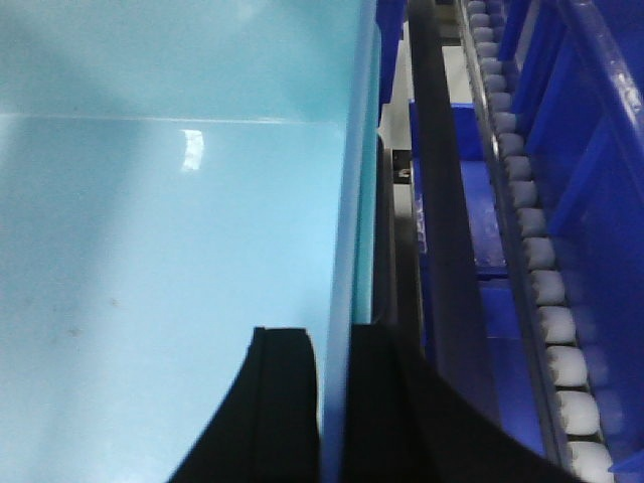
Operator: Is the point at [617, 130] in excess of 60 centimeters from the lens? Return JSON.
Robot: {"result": false}
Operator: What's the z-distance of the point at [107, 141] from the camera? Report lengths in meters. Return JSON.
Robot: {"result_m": 0.235}
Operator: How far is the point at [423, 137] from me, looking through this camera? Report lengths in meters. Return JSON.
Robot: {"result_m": 0.487}
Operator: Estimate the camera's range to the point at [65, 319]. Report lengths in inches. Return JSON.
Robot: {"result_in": 8.2}
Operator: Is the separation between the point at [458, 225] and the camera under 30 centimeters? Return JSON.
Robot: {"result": false}
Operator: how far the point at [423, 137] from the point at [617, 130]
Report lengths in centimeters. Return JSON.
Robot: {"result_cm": 21.1}
